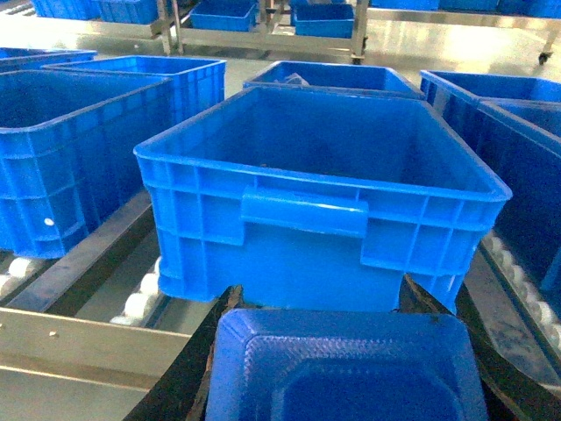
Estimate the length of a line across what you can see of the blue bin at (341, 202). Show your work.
Physical span ≈ 29.3 cm
Edge pixels: (146, 187), (496, 214)
Span in pixels = √((496 - 146)² + (214 - 187)²) = 351 px
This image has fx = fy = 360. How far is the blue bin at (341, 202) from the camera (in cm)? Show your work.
Depth = focal length · physical span / span in pixels = 360 · 29.3 / 351 = 30.1 cm
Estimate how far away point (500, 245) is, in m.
0.518
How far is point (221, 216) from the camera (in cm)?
31.6
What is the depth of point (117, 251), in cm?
44.2
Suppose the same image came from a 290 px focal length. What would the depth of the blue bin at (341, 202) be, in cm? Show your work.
Depth = focal length · physical span / span in pixels = 290 · 29.3 / 351 = 24.2 cm
